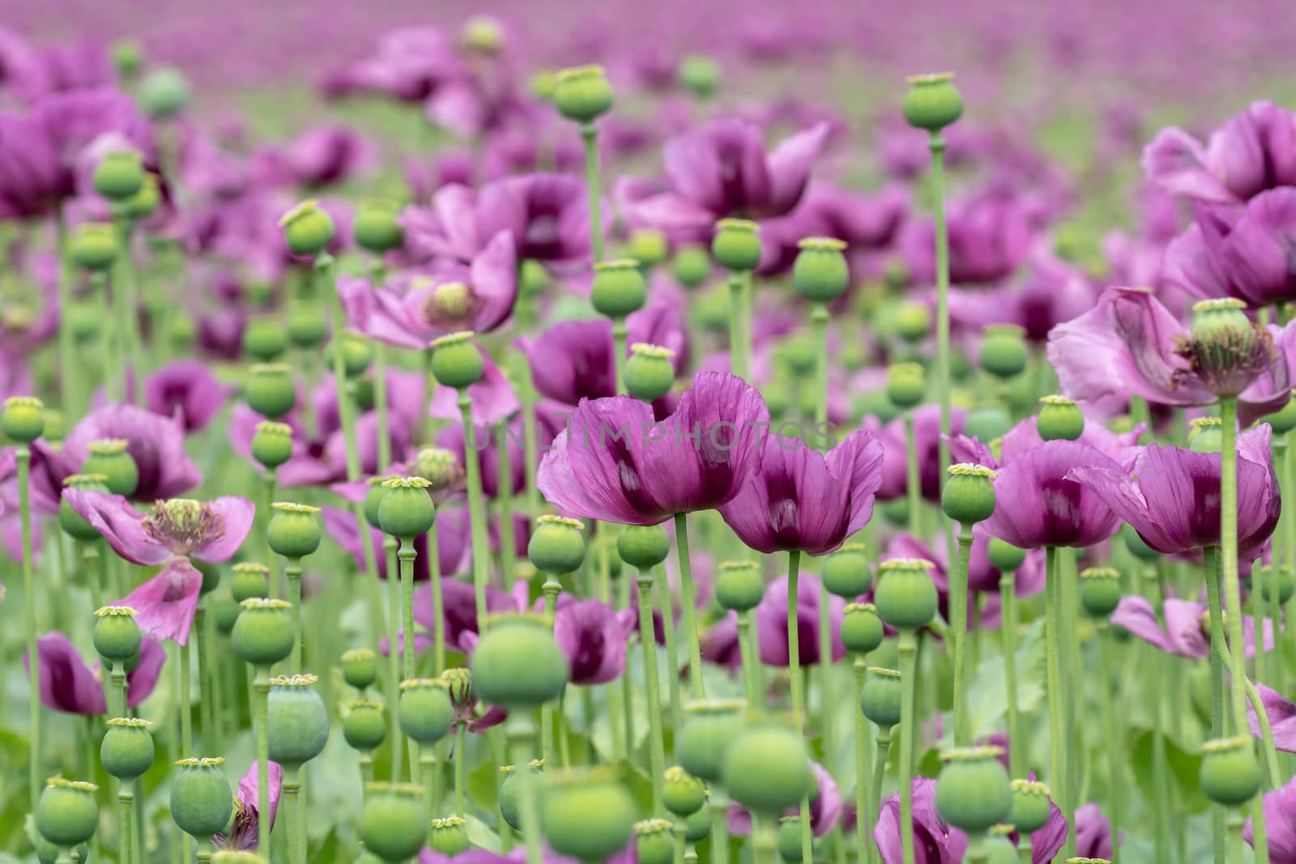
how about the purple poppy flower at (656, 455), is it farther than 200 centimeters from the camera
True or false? False.
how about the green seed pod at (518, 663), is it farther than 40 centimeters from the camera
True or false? True.
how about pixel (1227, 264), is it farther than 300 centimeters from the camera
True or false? False.
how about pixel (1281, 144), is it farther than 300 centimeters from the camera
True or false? False.
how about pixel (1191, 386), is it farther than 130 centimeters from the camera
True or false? False.
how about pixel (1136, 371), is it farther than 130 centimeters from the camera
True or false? False.
